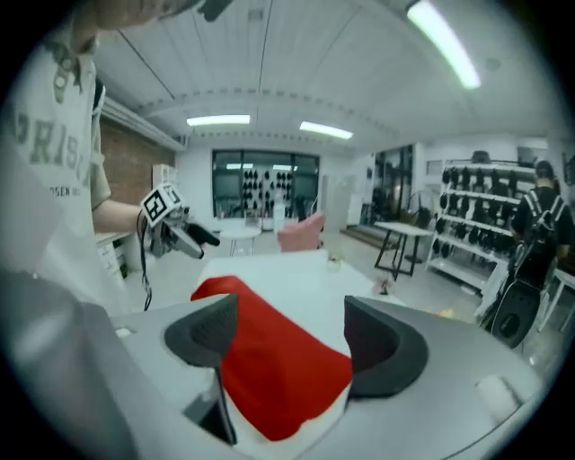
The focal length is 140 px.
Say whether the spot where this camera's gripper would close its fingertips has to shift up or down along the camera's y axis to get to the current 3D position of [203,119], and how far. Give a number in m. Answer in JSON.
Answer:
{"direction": "up", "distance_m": 2.096}

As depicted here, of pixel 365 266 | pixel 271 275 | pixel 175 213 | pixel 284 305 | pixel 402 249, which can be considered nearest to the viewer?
pixel 175 213

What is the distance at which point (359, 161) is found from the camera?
4457mm

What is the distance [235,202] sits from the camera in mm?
4214

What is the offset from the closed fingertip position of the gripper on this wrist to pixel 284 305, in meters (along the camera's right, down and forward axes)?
(0.000, 0.158, 0.247)

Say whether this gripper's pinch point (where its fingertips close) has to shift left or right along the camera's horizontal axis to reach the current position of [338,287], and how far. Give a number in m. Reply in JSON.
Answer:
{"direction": "right", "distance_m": 0.180}

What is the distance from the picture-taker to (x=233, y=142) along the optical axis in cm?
350.9

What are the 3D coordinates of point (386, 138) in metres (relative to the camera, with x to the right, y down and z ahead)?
(2.617, -2.400, 2.677)

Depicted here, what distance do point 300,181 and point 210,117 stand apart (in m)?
3.257

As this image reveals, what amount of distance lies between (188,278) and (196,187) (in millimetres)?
3085

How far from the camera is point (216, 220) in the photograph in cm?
401.3

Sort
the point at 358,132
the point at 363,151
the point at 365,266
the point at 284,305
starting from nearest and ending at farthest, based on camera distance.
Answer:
the point at 284,305 < the point at 365,266 < the point at 358,132 < the point at 363,151

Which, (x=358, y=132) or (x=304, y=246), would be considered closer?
(x=304, y=246)

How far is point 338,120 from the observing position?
2.481 m

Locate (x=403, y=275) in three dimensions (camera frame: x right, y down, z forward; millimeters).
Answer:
(1940, 752, 1779)

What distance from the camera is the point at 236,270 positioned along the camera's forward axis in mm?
523

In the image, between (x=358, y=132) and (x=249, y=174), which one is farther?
(x=249, y=174)

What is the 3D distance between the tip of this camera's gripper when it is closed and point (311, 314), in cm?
28.1

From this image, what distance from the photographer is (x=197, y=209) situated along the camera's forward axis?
147.55 inches

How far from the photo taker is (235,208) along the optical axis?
4.251 metres

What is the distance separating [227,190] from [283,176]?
188.5cm

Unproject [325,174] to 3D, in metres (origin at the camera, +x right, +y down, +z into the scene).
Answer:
(1.250, -1.793, 4.112)

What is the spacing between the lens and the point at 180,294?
4.372ft

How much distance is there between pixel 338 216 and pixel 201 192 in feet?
14.507

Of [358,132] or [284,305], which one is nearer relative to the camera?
[284,305]

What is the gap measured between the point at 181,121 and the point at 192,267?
10.529ft

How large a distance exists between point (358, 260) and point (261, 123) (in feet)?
12.424
